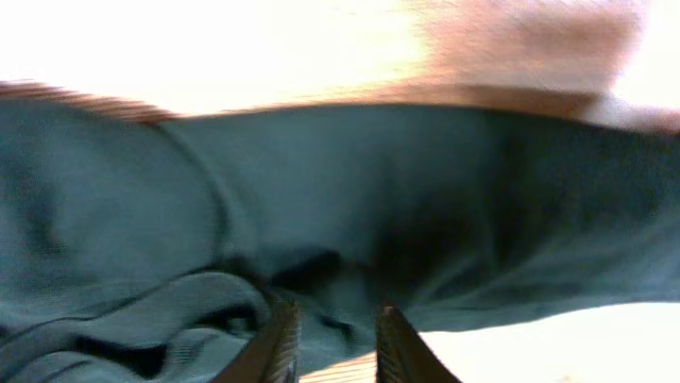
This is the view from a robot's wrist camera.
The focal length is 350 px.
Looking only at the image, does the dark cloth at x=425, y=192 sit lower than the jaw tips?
No
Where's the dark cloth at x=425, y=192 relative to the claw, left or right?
Right
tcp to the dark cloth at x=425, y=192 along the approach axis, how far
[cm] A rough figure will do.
9cm
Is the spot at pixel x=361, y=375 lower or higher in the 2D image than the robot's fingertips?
Lower
